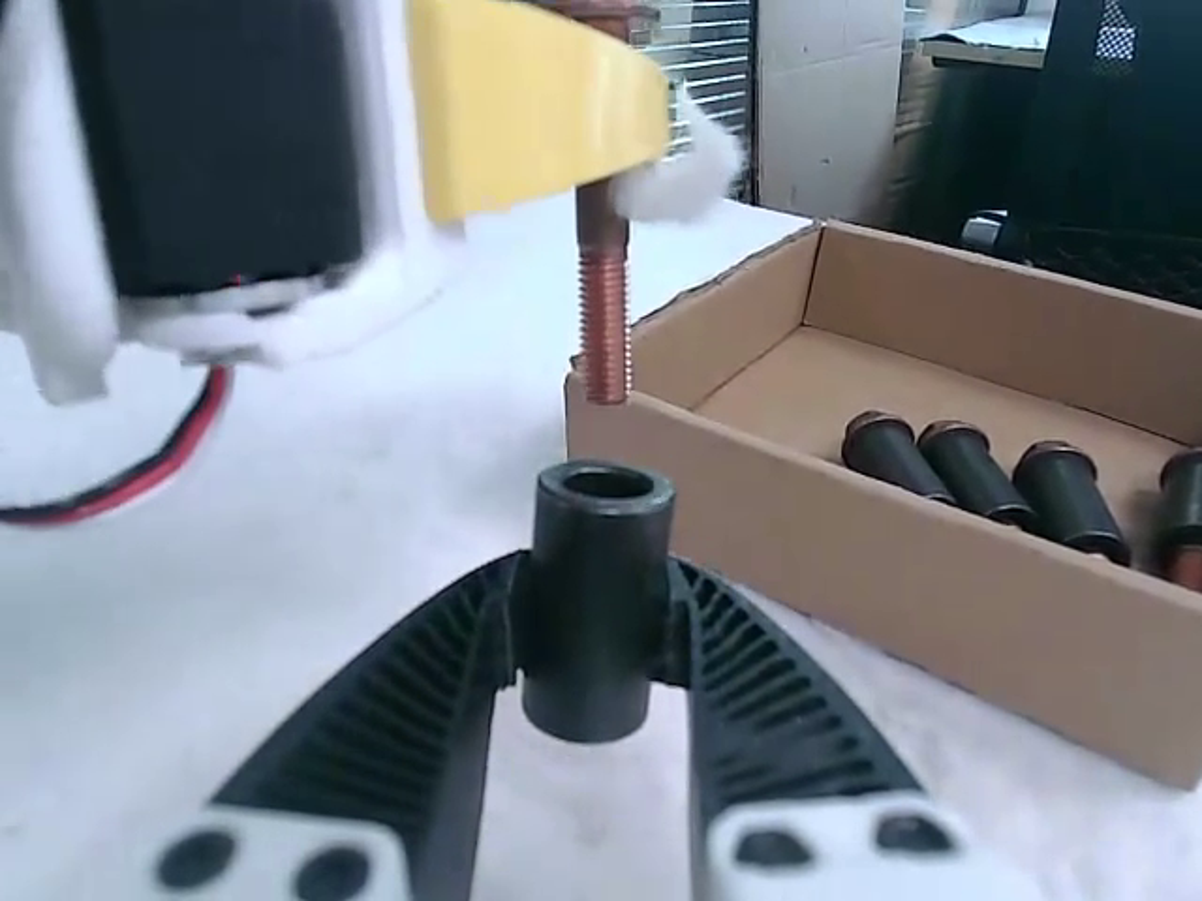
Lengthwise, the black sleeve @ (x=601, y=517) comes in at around 41 mm.
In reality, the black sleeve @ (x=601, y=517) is 21 mm wide.
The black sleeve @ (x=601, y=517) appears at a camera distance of 113 mm.
